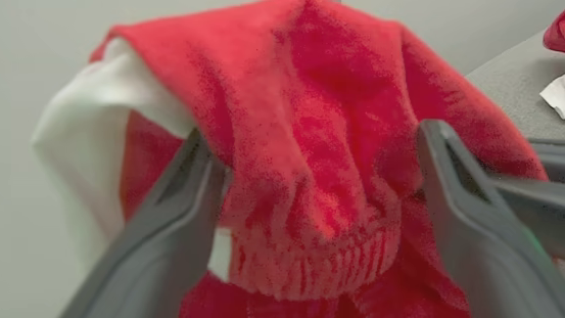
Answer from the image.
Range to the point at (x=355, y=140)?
Approximately 11.8 centimetres
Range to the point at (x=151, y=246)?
Approximately 8.0 centimetres
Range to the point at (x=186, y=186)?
Approximately 9.1 centimetres
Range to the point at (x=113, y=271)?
Approximately 7.6 centimetres
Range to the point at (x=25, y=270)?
Approximately 58.2 centimetres
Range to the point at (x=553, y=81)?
Approximately 48.0 centimetres
